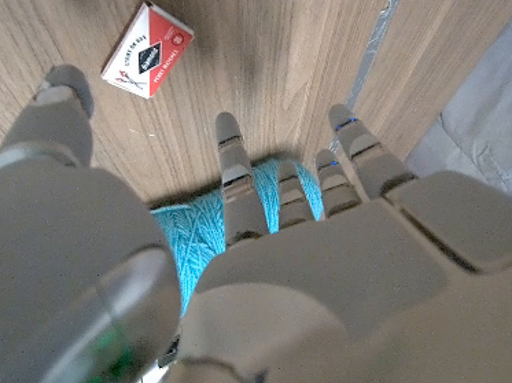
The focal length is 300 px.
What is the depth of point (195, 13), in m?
0.205
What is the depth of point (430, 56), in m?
0.402
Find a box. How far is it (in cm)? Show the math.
Position in the image: (157, 37)
Opposite edges: (126, 88), (170, 15)
Apparent size = √((170 − 126)² + (88 − 15)²) = 85 px
Physical size ≈ 5.4 cm
Distance from the camera = focal length × physical size ÷ apparent size = 300 × 5.4 ÷ 85 = 19.1 cm
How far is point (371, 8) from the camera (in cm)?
28.3
